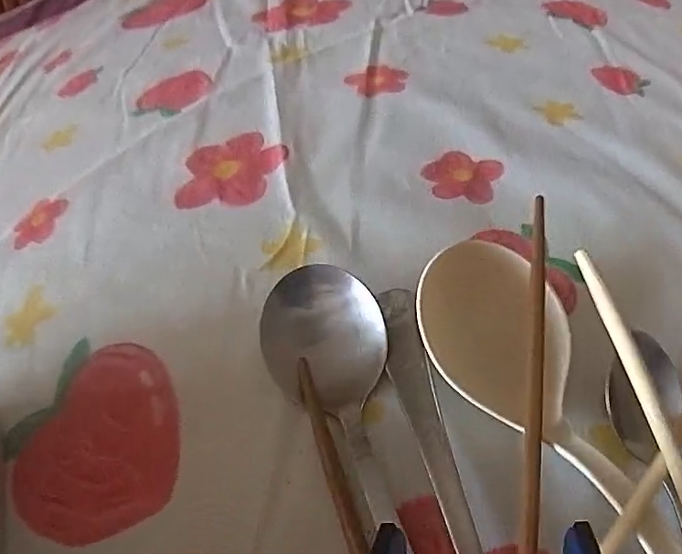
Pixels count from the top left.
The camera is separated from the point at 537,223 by 21.4 centimeters.
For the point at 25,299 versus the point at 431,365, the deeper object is the point at 25,299.
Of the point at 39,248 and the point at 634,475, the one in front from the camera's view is the point at 634,475.
